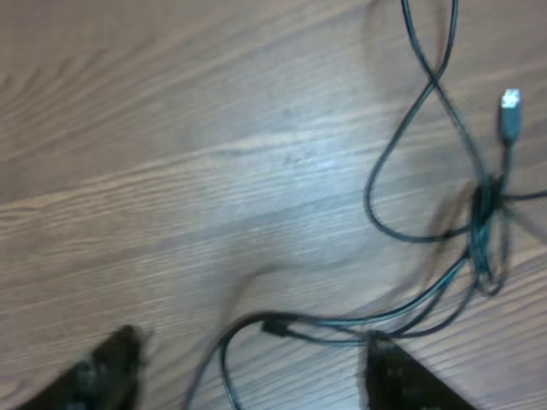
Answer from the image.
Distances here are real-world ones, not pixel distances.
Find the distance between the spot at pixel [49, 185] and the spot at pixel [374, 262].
Approx. 30.9 centimetres.
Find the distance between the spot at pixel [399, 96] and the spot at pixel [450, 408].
Approx. 36.8 centimetres.
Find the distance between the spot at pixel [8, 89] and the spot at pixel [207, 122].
Approx. 19.8 centimetres.
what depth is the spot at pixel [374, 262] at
Approx. 38.6 centimetres.
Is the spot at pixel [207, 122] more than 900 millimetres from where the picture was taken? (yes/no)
No.
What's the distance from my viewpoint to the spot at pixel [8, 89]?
Approx. 39.7 centimetres.
